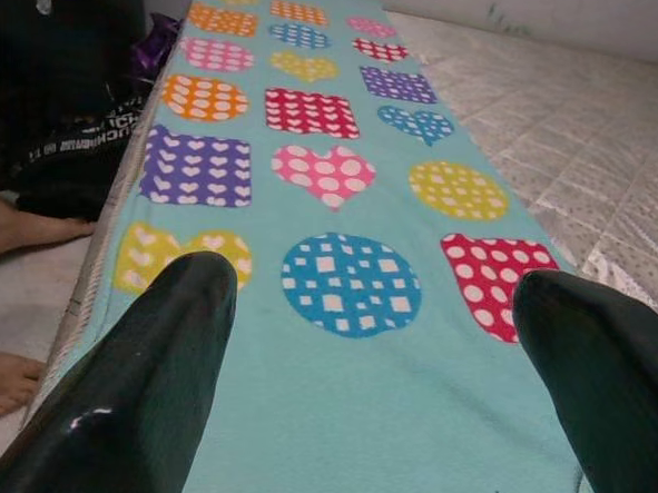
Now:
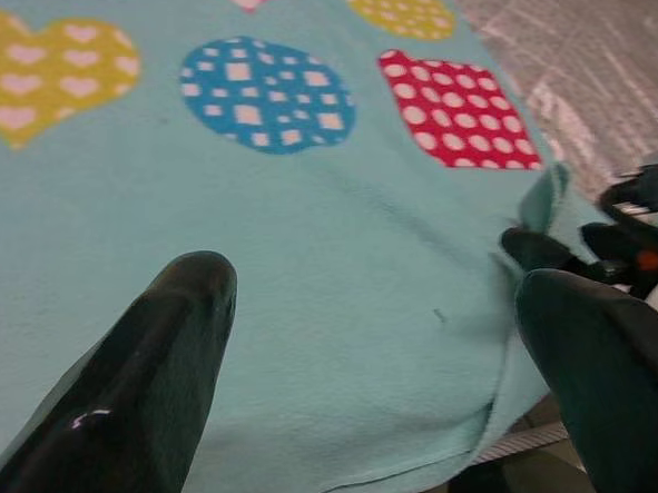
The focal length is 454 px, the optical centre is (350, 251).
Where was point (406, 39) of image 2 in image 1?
[465, 221]
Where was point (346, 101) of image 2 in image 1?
[414, 285]
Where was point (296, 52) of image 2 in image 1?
[372, 242]
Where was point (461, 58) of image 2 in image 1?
[516, 234]
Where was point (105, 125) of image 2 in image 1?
hidden
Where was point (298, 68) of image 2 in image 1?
[374, 257]
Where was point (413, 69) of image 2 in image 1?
[472, 249]
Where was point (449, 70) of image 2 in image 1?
[505, 247]
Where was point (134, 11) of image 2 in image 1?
[249, 220]
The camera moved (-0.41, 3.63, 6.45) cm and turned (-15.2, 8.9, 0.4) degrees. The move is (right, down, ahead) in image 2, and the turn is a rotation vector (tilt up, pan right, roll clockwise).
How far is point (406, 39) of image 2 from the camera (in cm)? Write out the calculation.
In image 1: (465, 221)
Lens distortion: small
With the camera's turn undone = (465, 221) rotated by (15.2, -8.9, -0.4) degrees = (395, 97)
Parallax in y = 97 - 39 = 58 px
Pixels from centre = 97 - 251 = -154 px
Depth = (focal length · move down - pixels from centre · move ahead) / parallax = (454 · 3.63 - (-154) · 6.45) / 58 = (1648.02 - (-993.3)) / 58 = 2641.32 / 58 = 45.5 cm
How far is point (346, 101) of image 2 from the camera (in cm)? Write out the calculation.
In image 1: (414, 285)
Lens distortion: small
With the camera's turn undone = (414, 285) rotated by (15.2, -8.9, -0.4) degrees = (343, 163)
Parallax in y = 163 - 101 = 62 px
Pixels from centre = 163 - 251 = -88 px
Depth = (focal length · move down - pixels from centre · move ahead) / parallax = (454 · 3.63 - (-88) · 6.45) / 62 = (1648.02 - (-567.6)) / 62 = 2215.62 / 62 = 35.7 cm
